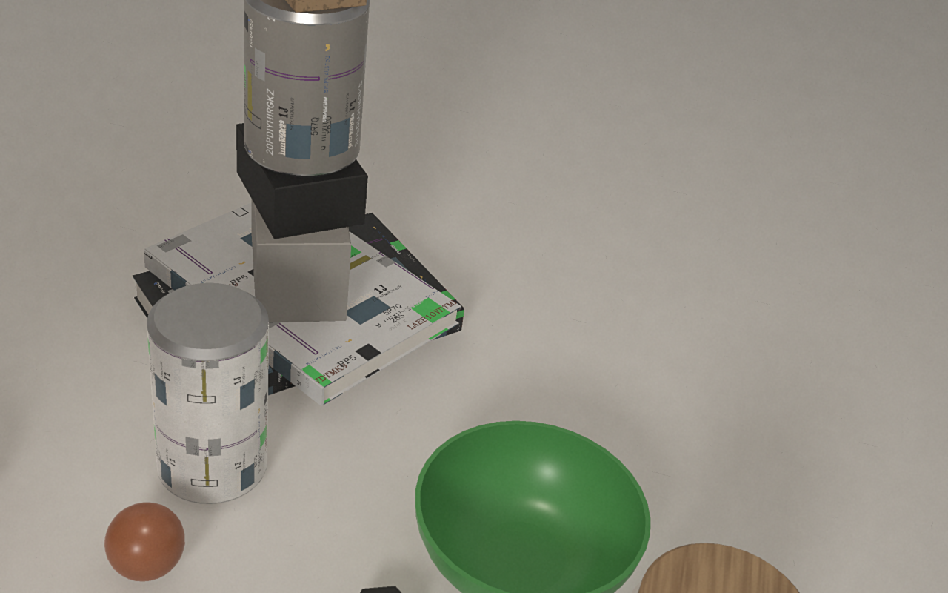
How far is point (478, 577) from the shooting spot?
0.666m

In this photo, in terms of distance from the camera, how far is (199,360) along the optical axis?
0.617 m

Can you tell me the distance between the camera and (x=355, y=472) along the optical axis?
725 mm

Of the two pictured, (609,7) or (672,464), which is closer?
(672,464)

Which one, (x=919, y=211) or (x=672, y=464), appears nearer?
(x=672, y=464)

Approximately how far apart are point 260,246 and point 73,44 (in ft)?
1.676

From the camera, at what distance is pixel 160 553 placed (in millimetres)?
621

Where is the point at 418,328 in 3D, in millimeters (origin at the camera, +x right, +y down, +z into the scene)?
(-38, 21, 785)

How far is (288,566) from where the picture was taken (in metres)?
0.662

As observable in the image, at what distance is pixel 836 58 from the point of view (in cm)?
130.6

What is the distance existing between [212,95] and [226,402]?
0.510 metres

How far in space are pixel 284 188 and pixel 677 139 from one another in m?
0.513

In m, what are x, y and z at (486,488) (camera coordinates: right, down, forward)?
(0.007, 0.117, 0.709)

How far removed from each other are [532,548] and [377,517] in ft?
0.312

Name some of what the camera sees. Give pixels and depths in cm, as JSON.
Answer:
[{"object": "bowl", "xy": [530, 511], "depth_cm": 71.0}]

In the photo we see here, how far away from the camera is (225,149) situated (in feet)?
3.292

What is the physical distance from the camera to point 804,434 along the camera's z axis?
0.802 m

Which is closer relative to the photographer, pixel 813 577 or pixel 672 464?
pixel 813 577
